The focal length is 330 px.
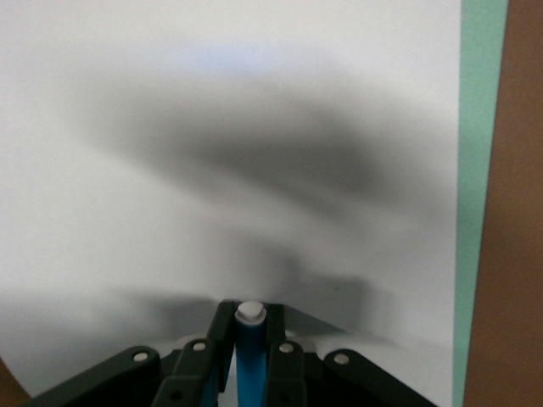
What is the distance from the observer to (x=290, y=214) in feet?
0.475

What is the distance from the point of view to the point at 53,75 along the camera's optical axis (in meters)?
0.137

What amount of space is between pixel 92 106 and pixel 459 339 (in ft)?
0.650

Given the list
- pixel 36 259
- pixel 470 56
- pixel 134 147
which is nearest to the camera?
pixel 470 56

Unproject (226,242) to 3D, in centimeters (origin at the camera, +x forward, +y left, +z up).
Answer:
(15.1, 2.1, -1.7)

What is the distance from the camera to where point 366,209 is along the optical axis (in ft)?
0.463

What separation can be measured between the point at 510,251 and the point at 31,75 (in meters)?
0.219

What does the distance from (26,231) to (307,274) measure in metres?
0.138

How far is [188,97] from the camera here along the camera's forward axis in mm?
135

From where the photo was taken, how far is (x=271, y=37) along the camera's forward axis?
126 millimetres

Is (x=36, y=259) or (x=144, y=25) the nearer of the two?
(x=144, y=25)

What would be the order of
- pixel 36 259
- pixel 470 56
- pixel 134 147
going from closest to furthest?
pixel 470 56
pixel 134 147
pixel 36 259

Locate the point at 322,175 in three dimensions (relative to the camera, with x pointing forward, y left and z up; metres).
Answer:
(0.139, -0.021, 0.013)

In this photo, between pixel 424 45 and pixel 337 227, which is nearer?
pixel 424 45

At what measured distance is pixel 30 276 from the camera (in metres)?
0.167

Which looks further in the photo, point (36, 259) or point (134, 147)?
point (36, 259)

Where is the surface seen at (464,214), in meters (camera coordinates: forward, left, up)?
(0.138, -0.081, -0.004)

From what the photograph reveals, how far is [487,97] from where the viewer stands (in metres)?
0.125

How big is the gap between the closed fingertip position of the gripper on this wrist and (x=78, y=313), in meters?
0.092

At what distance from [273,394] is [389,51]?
0.123 metres

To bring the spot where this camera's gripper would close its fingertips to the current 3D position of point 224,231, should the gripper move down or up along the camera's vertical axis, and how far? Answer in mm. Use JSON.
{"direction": "up", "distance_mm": 48}

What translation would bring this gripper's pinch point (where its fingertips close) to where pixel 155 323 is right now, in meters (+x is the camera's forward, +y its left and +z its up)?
(0.004, 0.050, -0.001)

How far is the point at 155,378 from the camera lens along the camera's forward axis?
10.6cm

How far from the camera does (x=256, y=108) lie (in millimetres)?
133

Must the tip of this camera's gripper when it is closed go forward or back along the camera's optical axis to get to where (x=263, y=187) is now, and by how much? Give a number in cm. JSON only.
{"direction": "back", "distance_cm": 2.1}

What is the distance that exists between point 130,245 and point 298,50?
115mm

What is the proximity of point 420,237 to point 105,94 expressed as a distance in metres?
0.148
